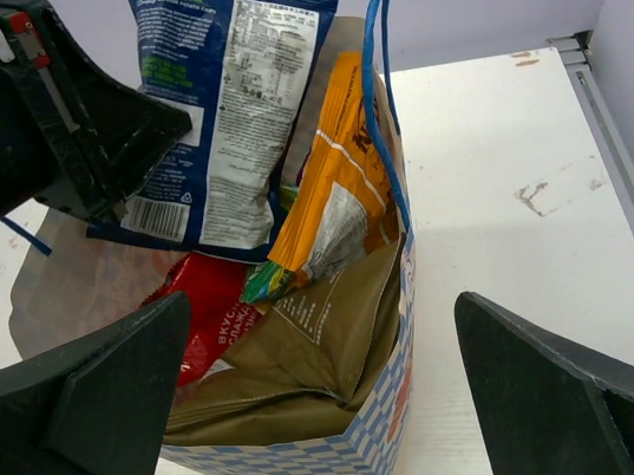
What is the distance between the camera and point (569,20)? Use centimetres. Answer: Its depth is about 66.0 centimeters.
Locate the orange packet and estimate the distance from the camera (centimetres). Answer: (334,181), 29.7 centimeters
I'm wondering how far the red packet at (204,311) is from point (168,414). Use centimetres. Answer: I'd say 22.2 centimeters.
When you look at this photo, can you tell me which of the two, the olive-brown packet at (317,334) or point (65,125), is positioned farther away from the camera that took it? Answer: That's the olive-brown packet at (317,334).
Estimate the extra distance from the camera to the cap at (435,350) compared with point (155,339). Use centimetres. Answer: I can't find the cap in this picture.
